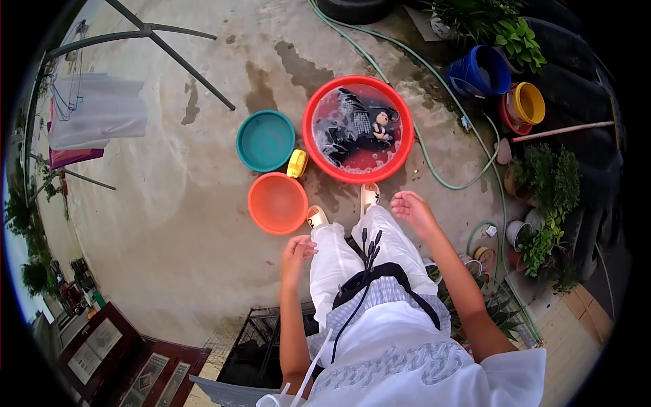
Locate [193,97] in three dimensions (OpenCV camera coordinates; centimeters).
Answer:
(-95.5, -76.9, 119.7)

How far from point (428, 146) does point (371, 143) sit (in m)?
0.410

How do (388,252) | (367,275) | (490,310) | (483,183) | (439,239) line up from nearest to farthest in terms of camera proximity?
(439,239)
(367,275)
(388,252)
(490,310)
(483,183)

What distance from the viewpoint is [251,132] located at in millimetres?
1265

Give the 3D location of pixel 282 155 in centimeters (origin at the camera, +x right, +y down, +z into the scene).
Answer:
(-21.7, -25.5, 113.2)

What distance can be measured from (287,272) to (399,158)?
0.877 m

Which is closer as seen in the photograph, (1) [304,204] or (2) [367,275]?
(2) [367,275]

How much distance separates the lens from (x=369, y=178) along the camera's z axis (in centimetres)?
107.9

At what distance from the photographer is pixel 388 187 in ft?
3.911

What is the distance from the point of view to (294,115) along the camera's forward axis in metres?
1.248

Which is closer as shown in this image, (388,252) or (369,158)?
(388,252)

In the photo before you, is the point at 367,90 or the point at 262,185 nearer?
the point at 367,90

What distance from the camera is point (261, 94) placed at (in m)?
1.183

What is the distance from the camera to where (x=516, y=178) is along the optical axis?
0.865 m

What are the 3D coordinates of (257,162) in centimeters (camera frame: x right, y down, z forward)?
(-36.5, -21.9, 113.2)

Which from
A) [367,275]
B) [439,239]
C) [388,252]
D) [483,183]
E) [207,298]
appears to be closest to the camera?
[439,239]

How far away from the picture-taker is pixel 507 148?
100.6 centimetres

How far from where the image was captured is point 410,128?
983 millimetres

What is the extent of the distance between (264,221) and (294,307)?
0.908 m

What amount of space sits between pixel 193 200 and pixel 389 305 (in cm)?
148.1

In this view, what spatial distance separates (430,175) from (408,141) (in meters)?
0.328

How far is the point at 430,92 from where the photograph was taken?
1.083 meters

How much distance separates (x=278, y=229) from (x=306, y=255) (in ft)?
2.705
